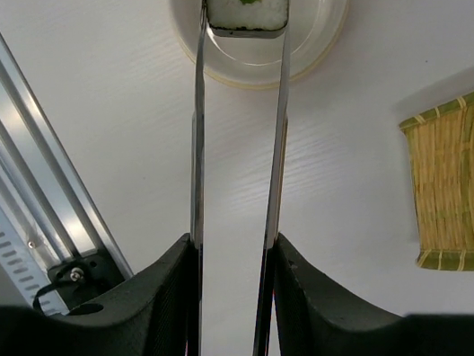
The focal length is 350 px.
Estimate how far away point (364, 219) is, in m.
0.315
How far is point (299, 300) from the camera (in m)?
0.081
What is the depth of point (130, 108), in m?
0.298
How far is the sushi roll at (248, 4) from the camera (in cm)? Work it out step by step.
Physical size: about 4.0 cm
Opposite edges: (207, 4), (288, 4)
Size in pixels = 288 - 207 = 81 px
Depth = focal length * physical size / size in pixels = 350 * 4.0 / 81 = 17.3 cm
